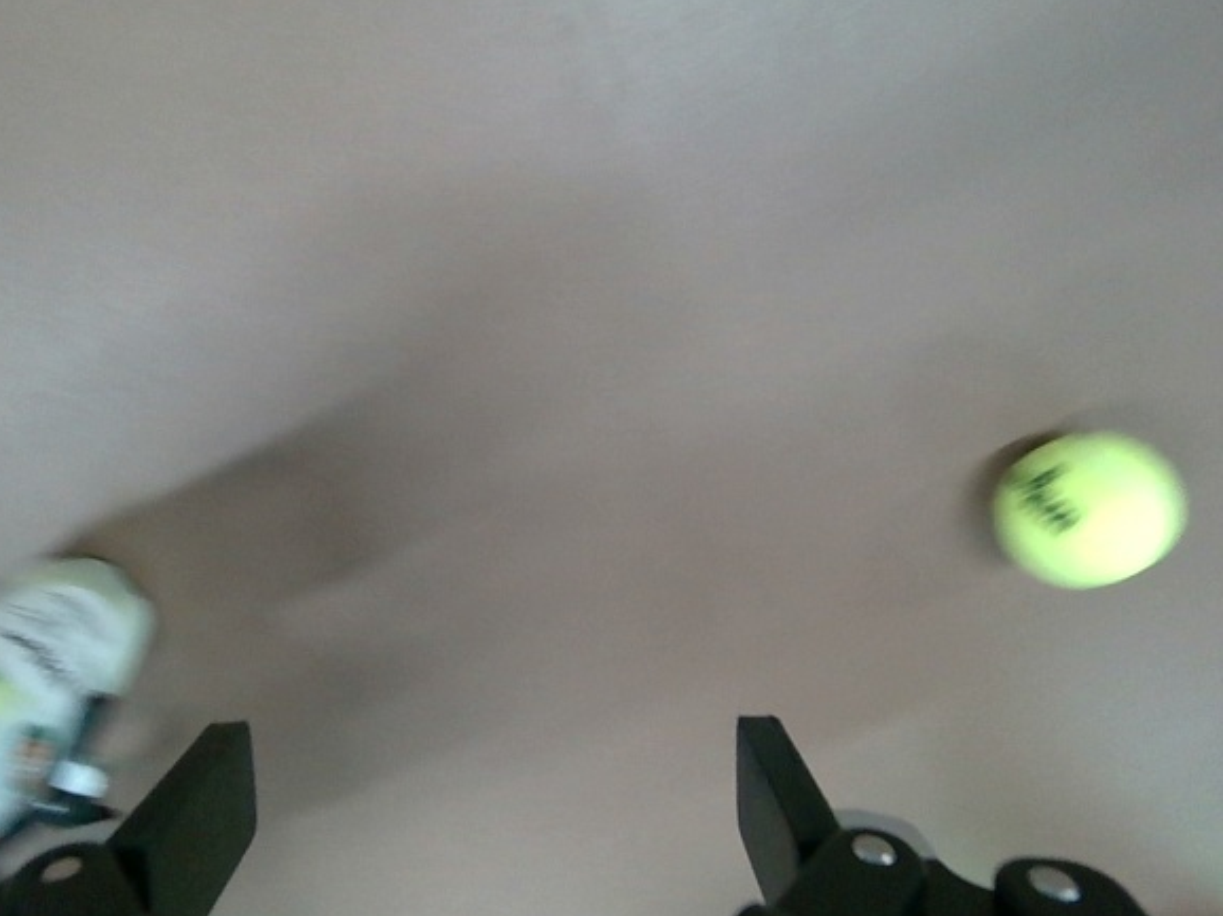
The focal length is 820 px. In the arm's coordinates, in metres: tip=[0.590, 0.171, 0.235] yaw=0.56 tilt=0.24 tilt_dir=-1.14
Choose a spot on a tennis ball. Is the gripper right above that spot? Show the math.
Tennis ball: pixel (1088, 506)
Going straight down, the gripper lands at: (536, 388)
Offset right in the picture ≈ 0.241 m
Offset up in the picture ≈ -0.040 m
Picture right, in the arm's axes = (cos(yaw), sin(yaw)) = (cos(0.56), sin(0.56)) = (0.847, 0.531)
Picture up, in the arm's axes = (-sin(yaw), cos(yaw)) = (-0.531, 0.847)
Move = offset right × picture right + offset up × picture up = 0.241 × (0.847, 0.531) + (-0.040) × (-0.531, 0.847) = (0.225, 0.094) m
New position = tip + move = (0.590, 0.171) + (0.225, 0.094) = (0.815, 0.265) m
Length of the move = √(0.225² + 0.094²) = 0.244 m
Lined up (within 0.02 m)? 0.244 ≥ 0.02, so no
